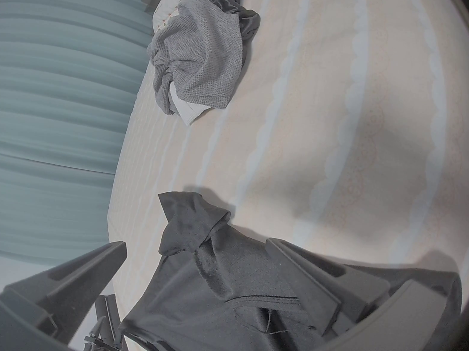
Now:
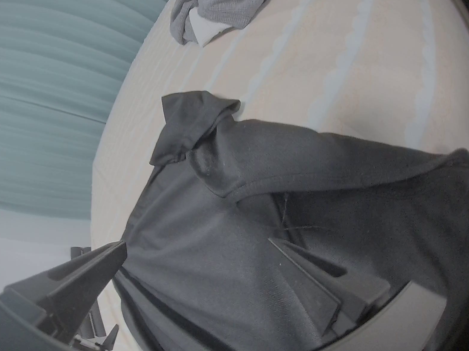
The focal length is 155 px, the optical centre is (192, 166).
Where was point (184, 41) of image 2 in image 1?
[172, 112]
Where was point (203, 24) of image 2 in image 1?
[185, 106]
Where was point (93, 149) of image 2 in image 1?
[105, 199]
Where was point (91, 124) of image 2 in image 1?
[100, 177]
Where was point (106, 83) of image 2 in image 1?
[108, 137]
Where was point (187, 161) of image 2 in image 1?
[192, 255]
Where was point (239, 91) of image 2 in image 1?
[228, 192]
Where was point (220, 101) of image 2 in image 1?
[212, 212]
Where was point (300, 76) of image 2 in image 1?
[286, 185]
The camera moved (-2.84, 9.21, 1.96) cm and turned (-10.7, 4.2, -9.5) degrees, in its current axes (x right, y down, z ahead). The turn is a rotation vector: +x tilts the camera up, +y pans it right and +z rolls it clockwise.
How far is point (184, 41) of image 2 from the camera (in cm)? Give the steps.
Same point in image 1: (172, 112)
Lens distortion: too large to triangulate
Depth by eye ≈ 30.2 cm
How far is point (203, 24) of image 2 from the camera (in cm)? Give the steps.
Same point in image 1: (185, 106)
Lens distortion: too large to triangulate
Depth by eye ≈ 20.6 cm
